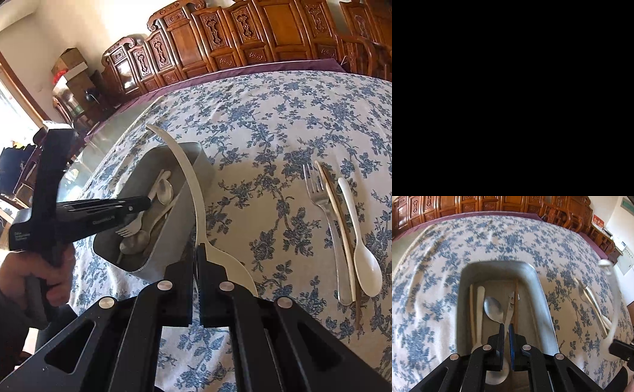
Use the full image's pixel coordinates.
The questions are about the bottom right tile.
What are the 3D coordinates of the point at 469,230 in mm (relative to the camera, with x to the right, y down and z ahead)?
(-160, -244, 327)

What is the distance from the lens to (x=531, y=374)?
5.2cm

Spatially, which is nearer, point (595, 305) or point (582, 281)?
point (595, 305)

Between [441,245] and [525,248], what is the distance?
0.273 m

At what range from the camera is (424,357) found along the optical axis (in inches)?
4.27

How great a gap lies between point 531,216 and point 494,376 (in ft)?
3.979

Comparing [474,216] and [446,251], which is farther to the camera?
[474,216]

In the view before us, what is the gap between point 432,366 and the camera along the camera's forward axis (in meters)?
0.104

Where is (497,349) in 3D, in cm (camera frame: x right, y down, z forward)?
(-1.3, 4.6, 7.9)

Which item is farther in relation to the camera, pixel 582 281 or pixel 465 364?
pixel 582 281

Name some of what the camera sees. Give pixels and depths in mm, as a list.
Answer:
- chopstick [516,304]: 194 mm
- tray [543,300]: 149 mm

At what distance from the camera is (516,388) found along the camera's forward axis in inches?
4.57

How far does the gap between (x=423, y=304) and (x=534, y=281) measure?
0.223 metres

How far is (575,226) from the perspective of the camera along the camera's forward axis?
2.164 ft

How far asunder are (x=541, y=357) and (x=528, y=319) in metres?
0.118

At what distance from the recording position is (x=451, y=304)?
172 mm

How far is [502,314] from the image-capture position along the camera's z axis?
17.2cm

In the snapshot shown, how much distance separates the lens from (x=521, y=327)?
17.3 cm
